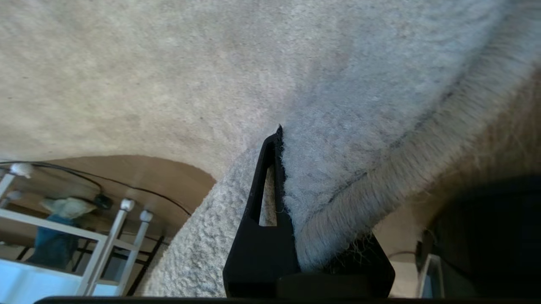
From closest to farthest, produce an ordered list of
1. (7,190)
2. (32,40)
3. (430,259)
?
(32,40) < (430,259) < (7,190)

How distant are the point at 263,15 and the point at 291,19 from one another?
25mm

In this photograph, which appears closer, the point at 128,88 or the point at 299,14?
the point at 299,14

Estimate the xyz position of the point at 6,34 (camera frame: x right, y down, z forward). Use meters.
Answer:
(-0.315, -0.145, 0.324)

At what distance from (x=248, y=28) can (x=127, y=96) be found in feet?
0.772

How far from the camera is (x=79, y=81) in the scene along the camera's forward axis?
0.376 meters

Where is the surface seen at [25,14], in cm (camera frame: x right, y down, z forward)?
(-26.7, -15.4, 29.6)

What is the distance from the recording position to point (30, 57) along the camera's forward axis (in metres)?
0.352

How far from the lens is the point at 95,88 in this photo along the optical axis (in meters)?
0.384

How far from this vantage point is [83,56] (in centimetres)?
33.5

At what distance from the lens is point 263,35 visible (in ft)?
0.801

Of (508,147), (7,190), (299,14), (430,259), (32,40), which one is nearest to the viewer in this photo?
(299,14)

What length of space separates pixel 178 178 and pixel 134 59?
0.406m

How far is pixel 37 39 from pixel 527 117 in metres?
0.602

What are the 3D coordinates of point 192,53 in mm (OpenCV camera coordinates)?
(-83, -109, 289)

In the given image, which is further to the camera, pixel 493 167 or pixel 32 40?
pixel 493 167

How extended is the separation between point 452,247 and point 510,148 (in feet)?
0.600

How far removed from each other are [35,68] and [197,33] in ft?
0.876

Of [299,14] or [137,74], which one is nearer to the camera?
[299,14]

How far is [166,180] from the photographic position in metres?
0.706

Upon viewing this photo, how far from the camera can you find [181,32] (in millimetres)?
276

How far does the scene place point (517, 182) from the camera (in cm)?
41.8

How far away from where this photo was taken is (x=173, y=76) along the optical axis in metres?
0.338
